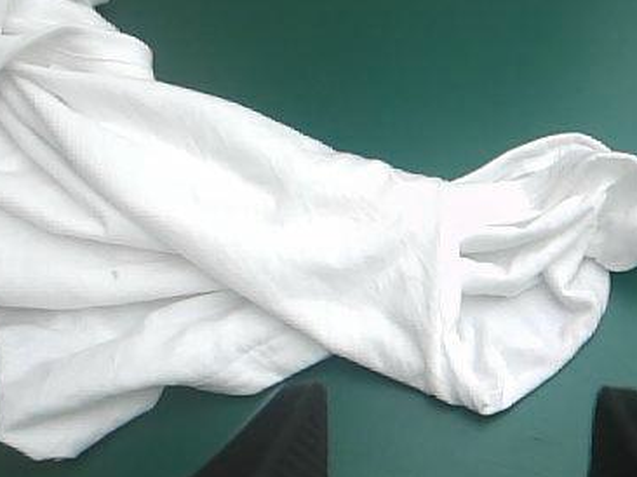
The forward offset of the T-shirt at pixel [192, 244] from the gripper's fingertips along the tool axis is 31.6 cm.
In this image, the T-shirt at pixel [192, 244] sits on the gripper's left.
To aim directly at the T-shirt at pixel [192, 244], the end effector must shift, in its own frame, down.
